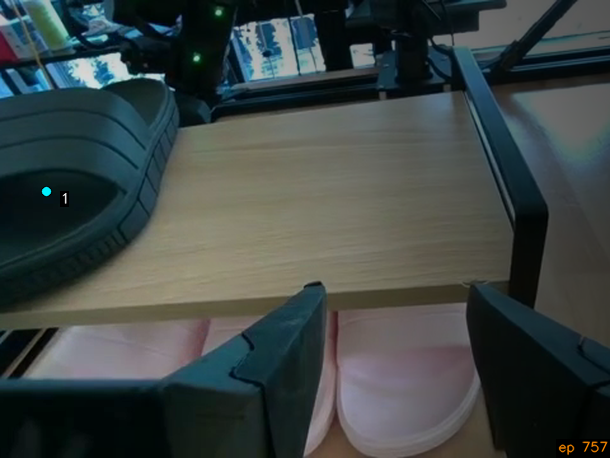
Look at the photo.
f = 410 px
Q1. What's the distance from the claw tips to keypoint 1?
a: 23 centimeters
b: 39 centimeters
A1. a

